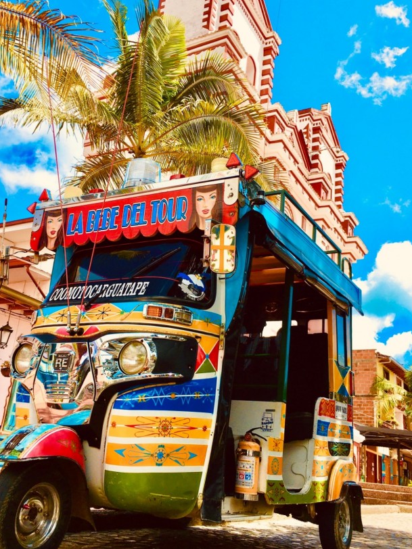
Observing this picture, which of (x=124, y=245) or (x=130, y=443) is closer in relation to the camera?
(x=130, y=443)

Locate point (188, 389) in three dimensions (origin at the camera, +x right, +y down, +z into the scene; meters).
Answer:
(-0.14, 0.91, 4.67)

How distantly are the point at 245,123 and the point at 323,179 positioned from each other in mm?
19808

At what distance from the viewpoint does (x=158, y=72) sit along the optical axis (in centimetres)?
1313

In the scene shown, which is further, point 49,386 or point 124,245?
point 124,245

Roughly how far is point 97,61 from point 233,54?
1667 centimetres

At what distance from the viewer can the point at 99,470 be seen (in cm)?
436

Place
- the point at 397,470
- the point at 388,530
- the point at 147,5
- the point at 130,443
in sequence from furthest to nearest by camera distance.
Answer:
the point at 397,470
the point at 147,5
the point at 388,530
the point at 130,443

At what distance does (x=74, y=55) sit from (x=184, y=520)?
5.98 metres

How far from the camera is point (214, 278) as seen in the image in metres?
5.19

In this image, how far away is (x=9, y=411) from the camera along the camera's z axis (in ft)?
17.1

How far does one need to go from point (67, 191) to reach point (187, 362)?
2417mm

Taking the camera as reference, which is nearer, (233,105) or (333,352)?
(333,352)

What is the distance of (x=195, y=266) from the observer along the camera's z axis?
5218 mm

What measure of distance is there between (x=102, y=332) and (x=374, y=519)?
10404 mm

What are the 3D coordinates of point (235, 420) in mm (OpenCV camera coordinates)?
(294, 1439, 5827)

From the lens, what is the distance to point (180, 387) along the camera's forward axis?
4635 millimetres

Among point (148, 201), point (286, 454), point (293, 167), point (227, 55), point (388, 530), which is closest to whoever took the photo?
point (148, 201)

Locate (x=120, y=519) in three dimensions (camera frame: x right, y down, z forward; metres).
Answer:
(-0.90, 2.58, 6.22)

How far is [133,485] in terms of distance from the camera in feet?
14.1

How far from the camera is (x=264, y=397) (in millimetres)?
6037

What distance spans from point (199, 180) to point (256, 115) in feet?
28.1

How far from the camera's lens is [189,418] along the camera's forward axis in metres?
4.63
